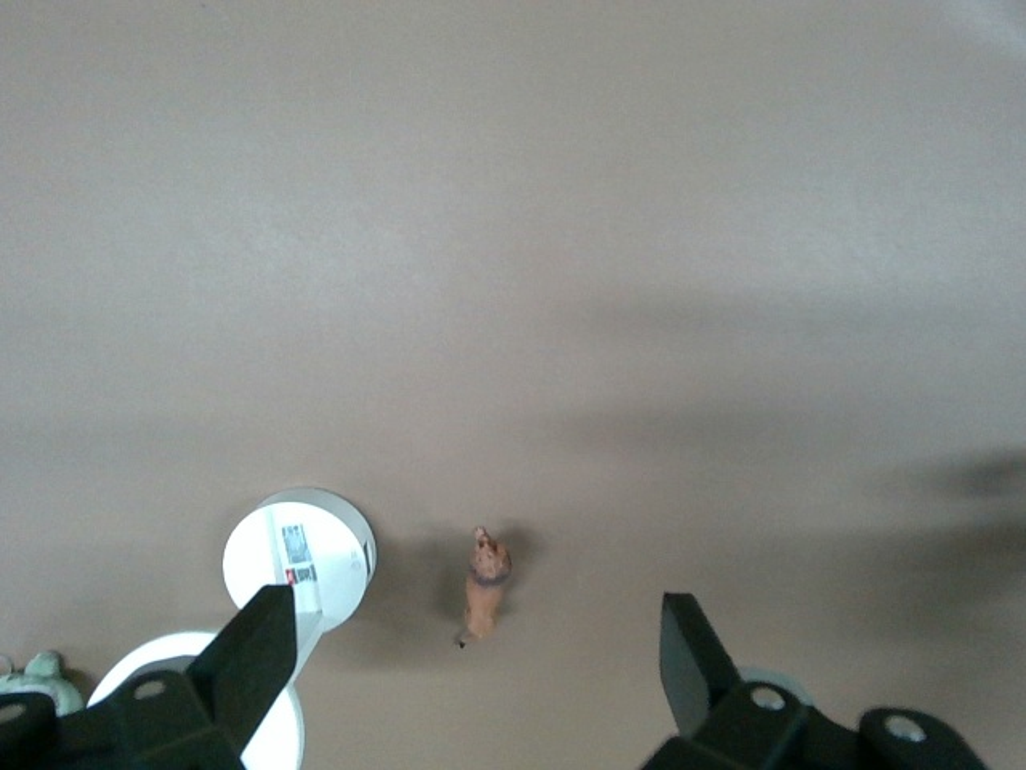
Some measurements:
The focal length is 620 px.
**Question:** Looking at the statue @ column 475, row 626, how wide is it? In metres, please.
**Answer:** 0.031 m

**Question:** Can you tell how far the statue @ column 475, row 626 is from the camera? In metres, please.
**Answer:** 0.501 m

